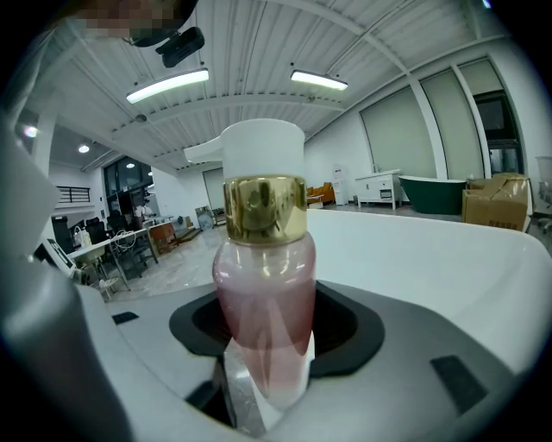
Measure the spot at (x=194, y=239) to the spot at (x=178, y=184), straight line.
A. 10.4 metres
B. 19.7 metres
C. 2.9 metres
D. 5.5 metres
C
Range to the spot at (x=366, y=191)?
A. 2.7 metres
B. 5.3 metres
A
Is the spot at (x=366, y=153) set back farther from the camera than the spot at (x=214, y=189)?
A. No
B. Yes
A
Could you estimate how far the spot at (x=182, y=173) is from the camera?
A. 2.3 metres
B. 4.7 metres
B
Checking: how far is the spot at (x=194, y=239) from my camera right now?
A. 3.6 metres
B. 2.5 metres
C. 1.8 metres
A
From the camera's point of view, which is nearer: the spot at (x=190, y=112) or the spot at (x=178, y=184)?
A. the spot at (x=190, y=112)
B. the spot at (x=178, y=184)
A
